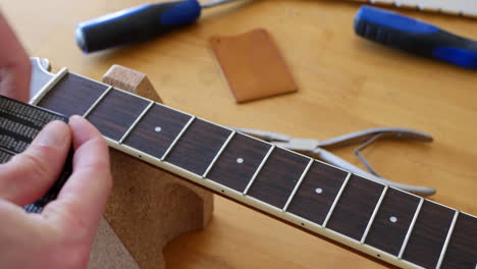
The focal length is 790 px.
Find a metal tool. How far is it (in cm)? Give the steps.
Location: (343, 142)
Endpoints: (231, 127), (433, 189)
Size in the image = sqrt((433 - 231)**2 + (189 - 127)**2) = 211 px
True size ~ 14.1 cm
Depth = focal length * true size / size in the image = 790 * 14.1 / 211 = 52.8 cm
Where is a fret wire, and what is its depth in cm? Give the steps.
Location: (411, 228)
Endpoints: (399, 258), (422, 198)
Size in the image = sqrt((422 - 399)**2 + (258 - 198)**2) = 64 px
True size ~ 3.4 cm
Depth = focal length * true size / size in the image = 790 * 3.4 / 64 = 42.0 cm
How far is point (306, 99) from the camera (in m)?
0.562
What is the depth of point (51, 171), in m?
0.389
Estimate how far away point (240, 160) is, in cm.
44.7
